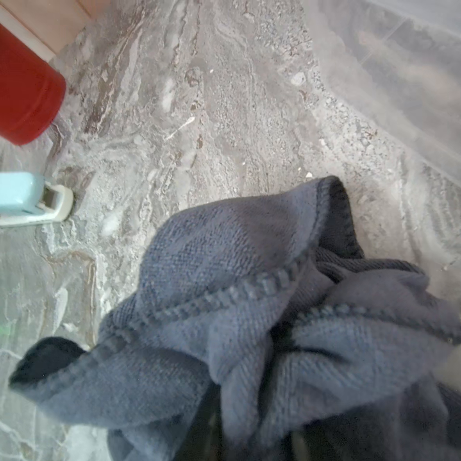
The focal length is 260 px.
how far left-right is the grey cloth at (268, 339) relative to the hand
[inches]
right: 0.1 inches

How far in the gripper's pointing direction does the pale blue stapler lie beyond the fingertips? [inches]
4.9 inches

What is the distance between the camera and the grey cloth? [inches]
2.9 inches

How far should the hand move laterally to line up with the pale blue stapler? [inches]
left: 7.2 inches

